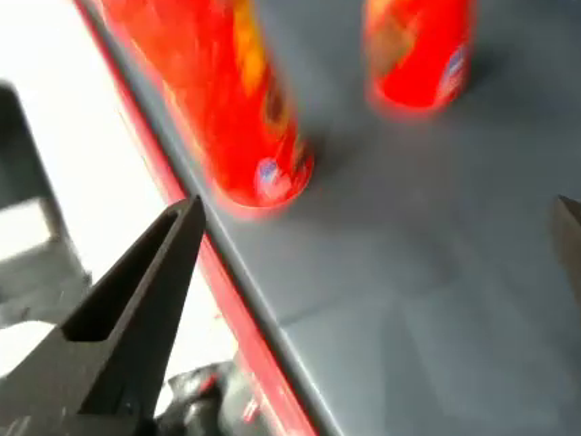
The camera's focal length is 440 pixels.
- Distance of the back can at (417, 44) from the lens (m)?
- 0.240m
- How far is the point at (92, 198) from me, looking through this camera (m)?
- 0.464m
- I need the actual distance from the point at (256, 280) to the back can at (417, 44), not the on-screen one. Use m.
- 0.164m
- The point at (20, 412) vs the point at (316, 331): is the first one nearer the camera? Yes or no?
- Yes
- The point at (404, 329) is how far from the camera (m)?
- 0.241m
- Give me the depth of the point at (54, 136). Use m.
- 0.500m
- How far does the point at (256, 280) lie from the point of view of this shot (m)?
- 0.266m
